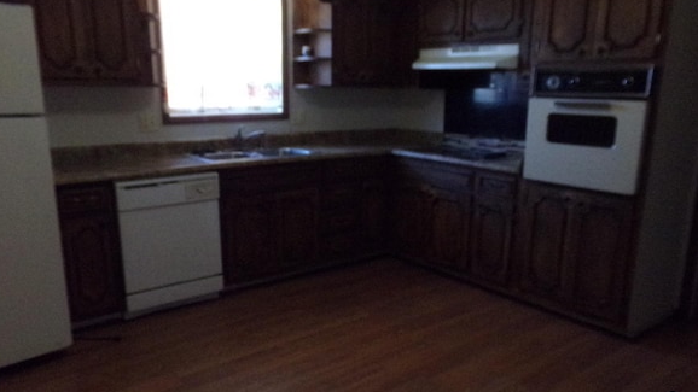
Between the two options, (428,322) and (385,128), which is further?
(385,128)

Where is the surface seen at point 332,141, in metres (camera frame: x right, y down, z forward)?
(-0.14, -0.46, 4.42)

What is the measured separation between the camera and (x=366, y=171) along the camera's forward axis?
155 inches

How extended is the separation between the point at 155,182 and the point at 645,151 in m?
2.62

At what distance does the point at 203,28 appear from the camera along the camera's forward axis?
3600 millimetres

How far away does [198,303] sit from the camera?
331 cm

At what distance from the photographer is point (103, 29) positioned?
9.62 feet

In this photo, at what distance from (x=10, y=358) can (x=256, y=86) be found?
7.85ft

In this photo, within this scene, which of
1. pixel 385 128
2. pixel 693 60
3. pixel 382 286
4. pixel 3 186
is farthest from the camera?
pixel 385 128

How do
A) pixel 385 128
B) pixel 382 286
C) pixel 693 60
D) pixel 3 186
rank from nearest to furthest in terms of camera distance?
pixel 3 186 → pixel 693 60 → pixel 382 286 → pixel 385 128

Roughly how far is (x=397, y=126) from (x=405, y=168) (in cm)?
93

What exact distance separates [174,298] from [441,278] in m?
1.83

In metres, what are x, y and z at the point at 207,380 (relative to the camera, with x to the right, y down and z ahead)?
(-0.67, 0.87, 2.44)

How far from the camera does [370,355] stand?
105 inches

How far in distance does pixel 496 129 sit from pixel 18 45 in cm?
297

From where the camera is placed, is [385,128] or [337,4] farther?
[385,128]

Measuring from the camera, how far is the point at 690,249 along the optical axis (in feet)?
10.2

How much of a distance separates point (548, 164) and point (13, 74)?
2697mm

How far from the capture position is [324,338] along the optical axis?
2863 millimetres

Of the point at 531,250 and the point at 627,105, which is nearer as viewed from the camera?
the point at 627,105

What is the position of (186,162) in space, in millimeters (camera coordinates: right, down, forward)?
(-1012, -210, 3261)

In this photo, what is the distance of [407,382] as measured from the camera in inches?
95.5

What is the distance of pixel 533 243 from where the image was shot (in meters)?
3.15
